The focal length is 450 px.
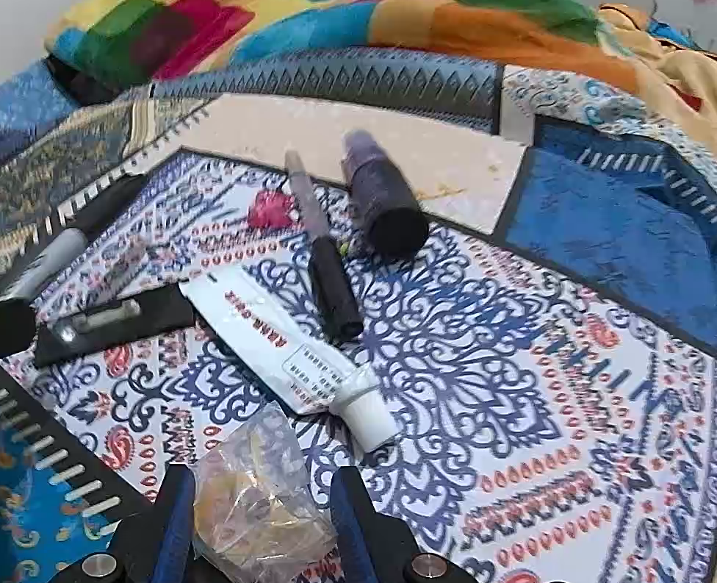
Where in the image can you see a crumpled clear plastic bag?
(256, 508)

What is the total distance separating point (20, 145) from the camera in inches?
12.28

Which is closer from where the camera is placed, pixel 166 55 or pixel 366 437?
pixel 366 437

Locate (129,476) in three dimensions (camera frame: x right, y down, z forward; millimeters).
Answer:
(-71, 57, 121)

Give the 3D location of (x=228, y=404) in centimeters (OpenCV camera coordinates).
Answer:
(-4.2, 3.7, 14.0)

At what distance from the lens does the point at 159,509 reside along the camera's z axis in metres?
0.083

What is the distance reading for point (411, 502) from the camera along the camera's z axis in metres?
0.120

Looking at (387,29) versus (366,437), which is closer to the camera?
(366,437)

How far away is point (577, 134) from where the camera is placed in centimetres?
28.9

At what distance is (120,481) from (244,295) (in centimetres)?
8.2

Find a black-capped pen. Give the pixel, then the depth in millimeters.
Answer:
(322, 258), 173 millimeters

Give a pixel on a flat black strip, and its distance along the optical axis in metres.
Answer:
[117, 324], 0.159 metres

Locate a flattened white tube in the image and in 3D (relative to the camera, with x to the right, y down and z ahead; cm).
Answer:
(293, 346), at (-2.2, 1.8, 14.9)

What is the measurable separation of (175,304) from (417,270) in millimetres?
96

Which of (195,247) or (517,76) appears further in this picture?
(517,76)

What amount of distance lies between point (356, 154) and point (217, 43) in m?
0.376

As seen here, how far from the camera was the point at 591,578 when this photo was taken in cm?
10.3

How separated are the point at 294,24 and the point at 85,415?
1.337 ft

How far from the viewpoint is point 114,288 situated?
176 millimetres

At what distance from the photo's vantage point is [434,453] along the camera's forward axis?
0.429 feet

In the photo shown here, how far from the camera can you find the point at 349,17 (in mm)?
352
